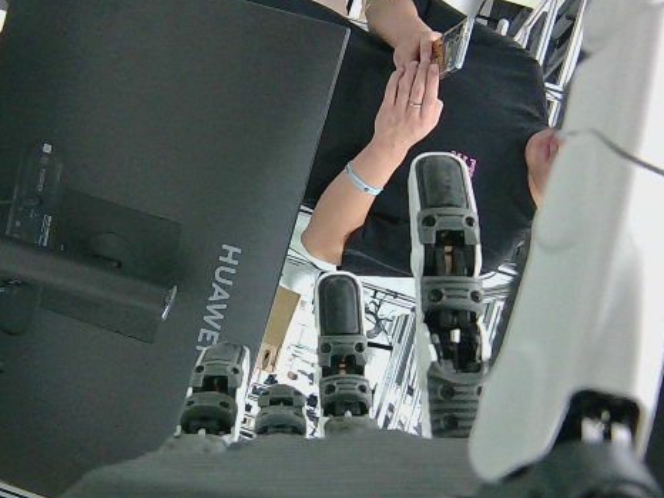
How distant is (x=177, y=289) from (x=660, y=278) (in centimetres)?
56.9

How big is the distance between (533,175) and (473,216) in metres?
1.07

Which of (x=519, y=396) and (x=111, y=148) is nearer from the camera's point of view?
(x=519, y=396)

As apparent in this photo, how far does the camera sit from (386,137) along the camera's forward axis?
106.8 centimetres

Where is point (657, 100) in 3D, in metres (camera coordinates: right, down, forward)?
(0.035, -0.016, 0.074)

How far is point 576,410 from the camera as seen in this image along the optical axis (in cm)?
7.1

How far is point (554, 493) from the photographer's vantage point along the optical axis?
0.220 feet

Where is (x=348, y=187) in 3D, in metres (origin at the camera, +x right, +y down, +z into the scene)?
(0.027, -0.104, 1.116)

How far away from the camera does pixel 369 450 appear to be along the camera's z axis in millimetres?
97

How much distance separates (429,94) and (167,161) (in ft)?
1.79

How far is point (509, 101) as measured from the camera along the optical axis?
124.8 centimetres

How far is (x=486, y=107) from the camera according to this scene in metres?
1.23

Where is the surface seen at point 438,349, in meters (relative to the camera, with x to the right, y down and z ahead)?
(0.028, 0.027, 0.178)

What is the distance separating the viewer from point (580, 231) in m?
0.07

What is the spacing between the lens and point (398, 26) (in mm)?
1192

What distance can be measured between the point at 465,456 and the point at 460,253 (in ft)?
0.36

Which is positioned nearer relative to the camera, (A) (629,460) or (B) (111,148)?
(A) (629,460)

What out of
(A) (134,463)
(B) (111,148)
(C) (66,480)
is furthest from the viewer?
(C) (66,480)

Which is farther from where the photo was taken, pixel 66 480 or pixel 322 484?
pixel 66 480

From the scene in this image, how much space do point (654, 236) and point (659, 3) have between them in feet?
0.09

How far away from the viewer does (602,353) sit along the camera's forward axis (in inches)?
2.79

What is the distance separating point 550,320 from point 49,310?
629 millimetres

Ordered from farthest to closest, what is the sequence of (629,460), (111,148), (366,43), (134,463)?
(366,43) → (111,148) → (134,463) → (629,460)
